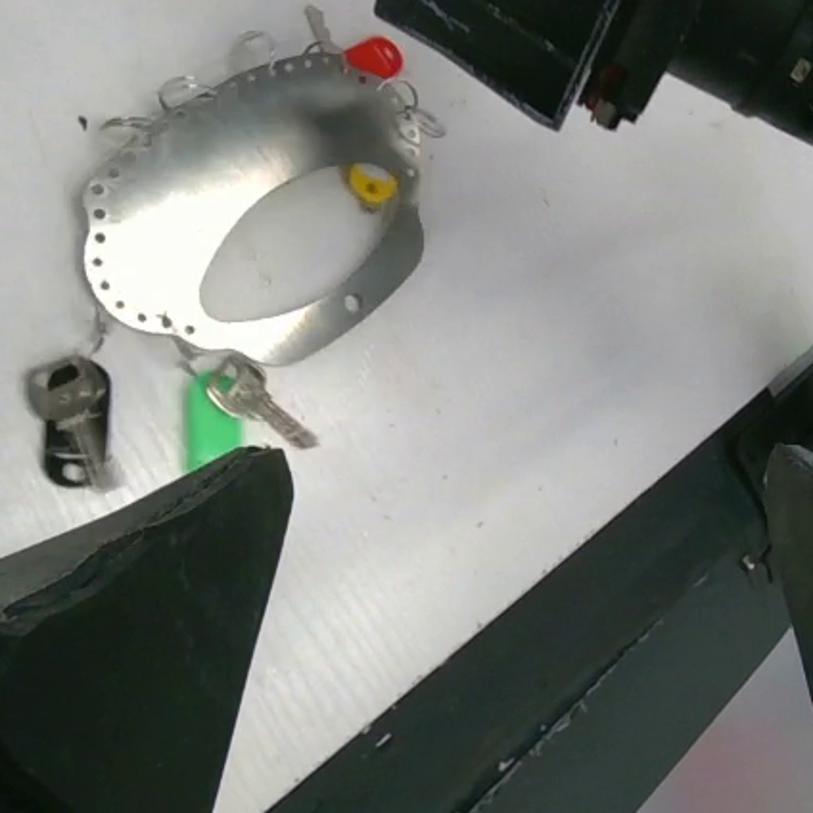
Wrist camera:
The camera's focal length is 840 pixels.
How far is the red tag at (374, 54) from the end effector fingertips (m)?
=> 0.323 m
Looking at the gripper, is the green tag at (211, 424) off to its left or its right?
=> left
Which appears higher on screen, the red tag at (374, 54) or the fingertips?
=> the red tag at (374, 54)
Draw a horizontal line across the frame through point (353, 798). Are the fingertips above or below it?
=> above
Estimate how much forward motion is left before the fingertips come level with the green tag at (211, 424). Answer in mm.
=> 119 mm
